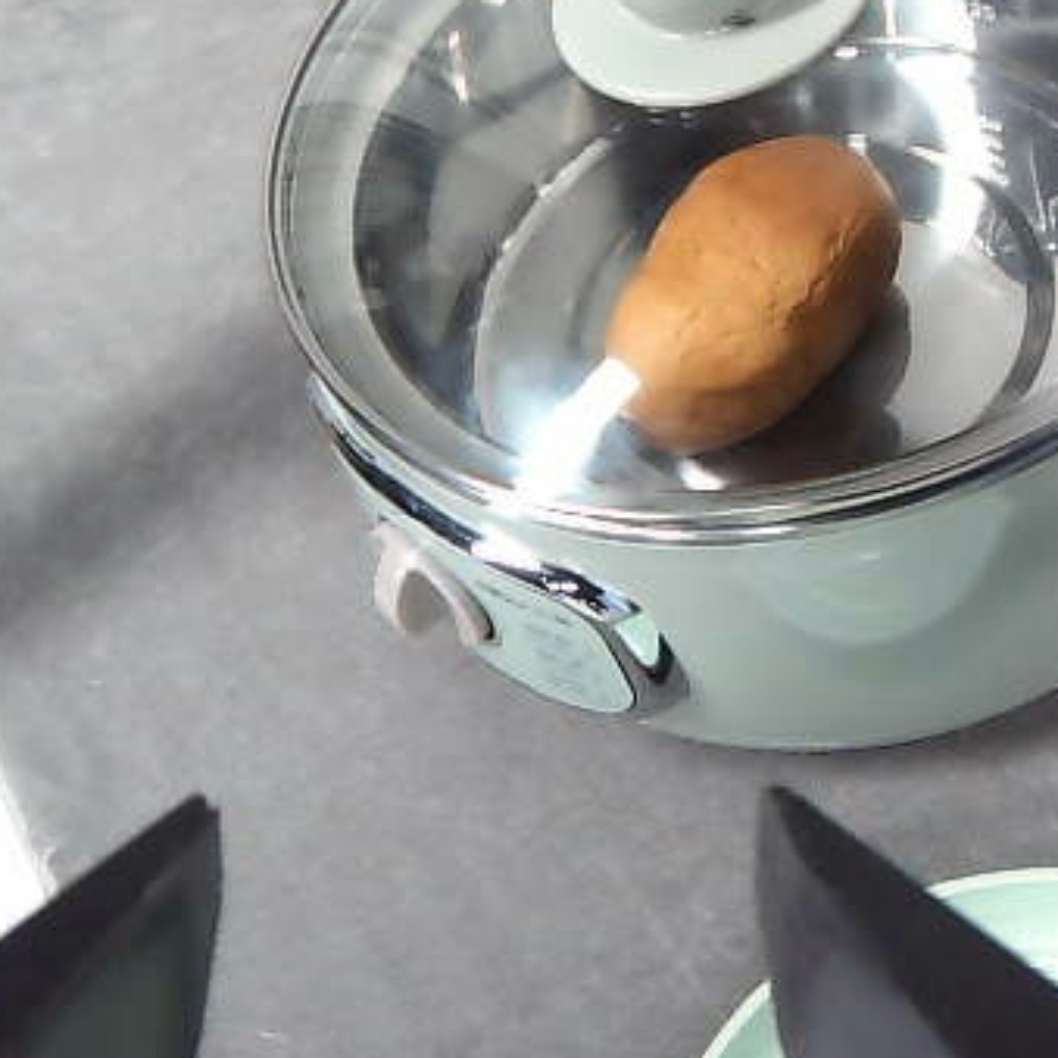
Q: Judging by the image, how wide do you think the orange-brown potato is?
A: Approx. 2.3 inches
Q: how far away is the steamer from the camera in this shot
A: Approx. 11.8 inches
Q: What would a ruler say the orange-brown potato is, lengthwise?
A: Approx. 3.5 inches
